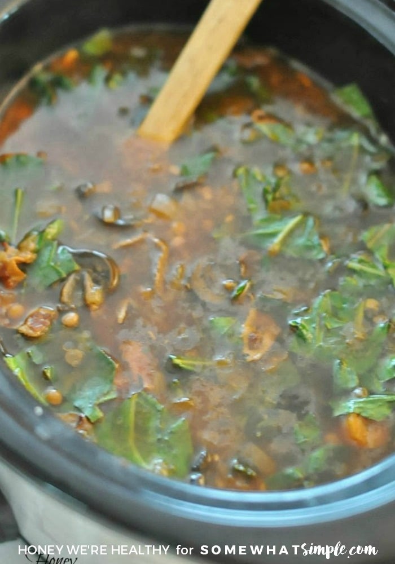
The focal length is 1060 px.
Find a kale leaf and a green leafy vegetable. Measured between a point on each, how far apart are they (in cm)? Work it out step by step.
Kale leaf: pixel (146, 435), depth ~ 48.7 cm
Green leafy vegetable: pixel (66, 374), depth ~ 50.6 cm
Gap in the image plane ~ 4.7 cm
Depth gap = 50.6 - 48.7 = 1.9 cm
Distance = sqrt(gap in the image plane**2 + depth gap**2) = sqrt(4.7**2 + 1.9**2) = 5.1 cm
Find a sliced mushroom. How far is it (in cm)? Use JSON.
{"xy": [90, 279], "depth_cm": 53.3}
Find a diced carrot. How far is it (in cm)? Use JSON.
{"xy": [365, 431], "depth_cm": 50.6}
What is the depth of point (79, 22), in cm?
62.0
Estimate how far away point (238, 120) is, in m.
0.613
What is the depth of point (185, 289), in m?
0.538
